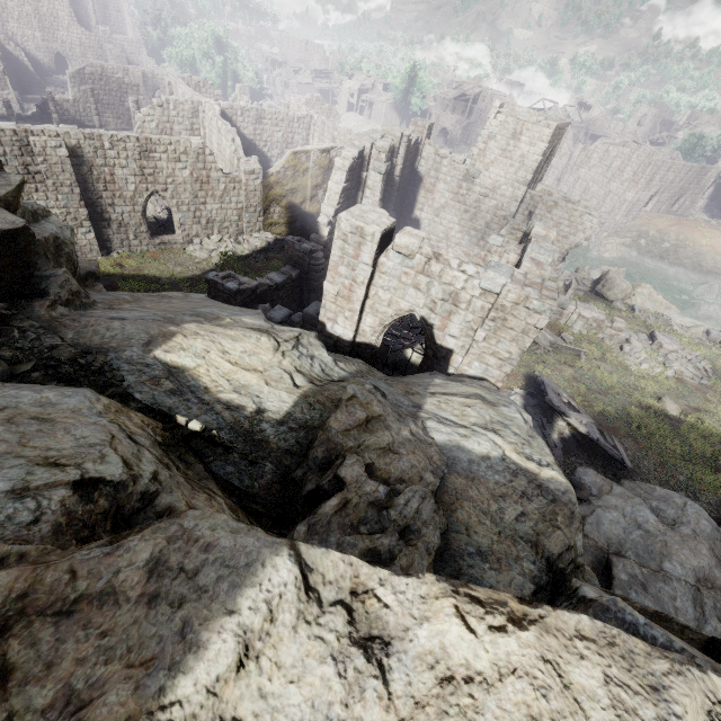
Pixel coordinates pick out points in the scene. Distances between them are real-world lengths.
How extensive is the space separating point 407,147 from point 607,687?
87.3 ft

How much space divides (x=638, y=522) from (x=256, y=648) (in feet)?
44.6

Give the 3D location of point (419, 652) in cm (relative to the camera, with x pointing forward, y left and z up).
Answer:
(172, -28, -140)

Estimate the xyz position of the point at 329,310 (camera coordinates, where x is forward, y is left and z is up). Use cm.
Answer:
(1146, 98, 159)

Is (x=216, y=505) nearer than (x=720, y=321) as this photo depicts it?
Yes

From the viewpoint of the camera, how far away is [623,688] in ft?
5.88

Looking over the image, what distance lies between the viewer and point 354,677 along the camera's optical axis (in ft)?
5.08

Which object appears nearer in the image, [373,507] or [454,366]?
[373,507]

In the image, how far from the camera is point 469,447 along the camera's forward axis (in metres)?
5.27

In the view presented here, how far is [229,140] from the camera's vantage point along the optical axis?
2470 cm

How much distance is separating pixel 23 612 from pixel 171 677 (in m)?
0.60

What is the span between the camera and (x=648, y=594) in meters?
9.37

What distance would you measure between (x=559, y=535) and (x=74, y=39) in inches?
3398

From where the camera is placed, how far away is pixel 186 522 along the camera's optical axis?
1.75 m

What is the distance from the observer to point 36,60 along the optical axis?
54.6 metres

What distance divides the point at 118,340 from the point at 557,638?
610 cm

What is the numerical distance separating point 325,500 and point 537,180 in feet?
115

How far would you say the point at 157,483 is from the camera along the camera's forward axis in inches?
125

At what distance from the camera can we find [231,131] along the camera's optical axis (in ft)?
81.6

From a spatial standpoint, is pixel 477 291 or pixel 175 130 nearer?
pixel 477 291

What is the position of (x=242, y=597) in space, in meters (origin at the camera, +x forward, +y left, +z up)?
(1.56, 0.51, -1.03)

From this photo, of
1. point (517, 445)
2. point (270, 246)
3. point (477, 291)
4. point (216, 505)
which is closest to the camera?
point (216, 505)

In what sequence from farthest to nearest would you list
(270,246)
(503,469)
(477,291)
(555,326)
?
(270,246), (555,326), (477,291), (503,469)
